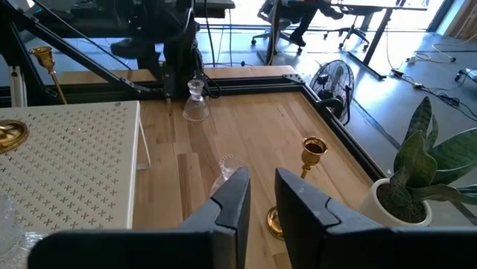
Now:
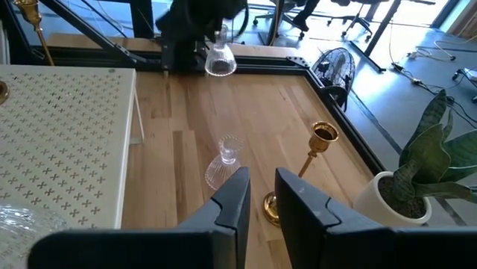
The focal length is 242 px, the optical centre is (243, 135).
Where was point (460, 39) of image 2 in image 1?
[458, 41]
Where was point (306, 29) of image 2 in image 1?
[303, 44]
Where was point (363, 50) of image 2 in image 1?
[361, 59]
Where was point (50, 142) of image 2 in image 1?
[65, 174]
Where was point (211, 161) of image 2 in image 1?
[214, 181]
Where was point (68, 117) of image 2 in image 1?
[81, 150]
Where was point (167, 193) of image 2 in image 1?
[174, 215]
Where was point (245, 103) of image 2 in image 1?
[245, 122]
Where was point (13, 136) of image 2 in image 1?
[33, 170]
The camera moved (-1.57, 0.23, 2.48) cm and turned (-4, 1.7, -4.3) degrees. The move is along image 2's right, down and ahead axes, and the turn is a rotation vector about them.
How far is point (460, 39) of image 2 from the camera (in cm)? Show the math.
In image 1: (458, 41)
Lens distortion: small
Corrected for the turn = (458, 41) rotated by (4, -1.7, 4.3) degrees = (458, 40)
Parallax in x = 458 - 460 = -2 px, too small to triangulate
Estimated depth ≈ 463.0 cm
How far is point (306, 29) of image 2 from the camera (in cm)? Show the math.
In image 1: (303, 44)
Lens distortion: small
Corrected for the turn = (303, 44) rotated by (4, -1.7, 4.3) degrees = (304, 30)
Parallax in x = 304 - 306 = -2 px, too small to triangulate
Estimated depth ≈ 327.1 cm
